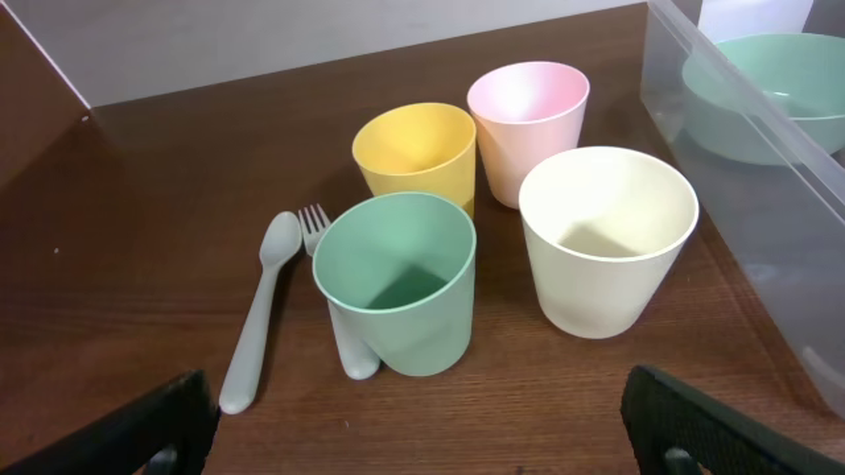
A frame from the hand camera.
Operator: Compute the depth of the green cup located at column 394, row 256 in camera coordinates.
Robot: Estimated at 251 millimetres.
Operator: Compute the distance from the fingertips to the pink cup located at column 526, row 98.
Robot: Around 264 millimetres, I'd say.
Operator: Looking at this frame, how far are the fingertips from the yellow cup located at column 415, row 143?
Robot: 227 millimetres in a straight line.
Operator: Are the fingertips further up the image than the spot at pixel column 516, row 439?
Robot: Yes.
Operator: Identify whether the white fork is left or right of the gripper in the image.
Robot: Left.
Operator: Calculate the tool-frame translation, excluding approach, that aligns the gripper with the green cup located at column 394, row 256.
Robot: To line the gripper up with the green cup located at column 394, row 256 in its own frame, it should move 17 millimetres to the left and 48 millimetres down.
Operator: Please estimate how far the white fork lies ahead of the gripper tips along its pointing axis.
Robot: Roughly 125 millimetres.
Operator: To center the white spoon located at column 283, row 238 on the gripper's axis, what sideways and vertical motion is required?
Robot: Move 109 millimetres to the left and 74 millimetres down.
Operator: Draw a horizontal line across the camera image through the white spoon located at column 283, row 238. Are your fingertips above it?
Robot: No.
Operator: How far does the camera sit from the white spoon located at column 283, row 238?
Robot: The white spoon sits about 332 millimetres away.
